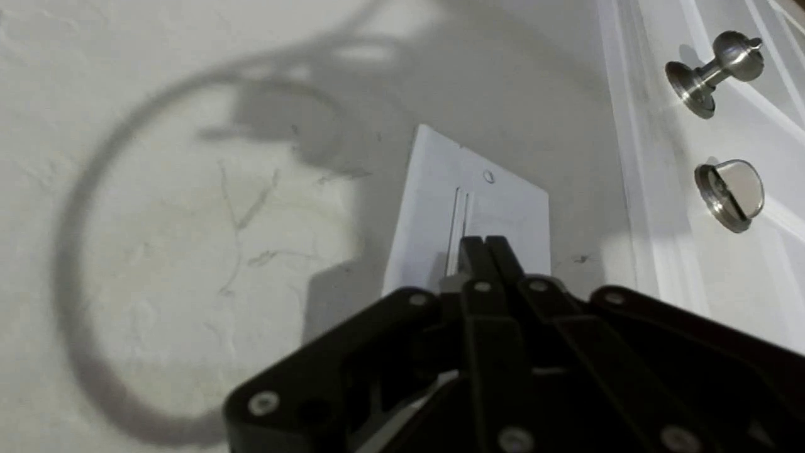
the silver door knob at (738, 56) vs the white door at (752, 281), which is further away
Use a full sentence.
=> Of the silver door knob at (738, 56) and the white door at (752, 281), the more distant from the viewpoint is the silver door knob.
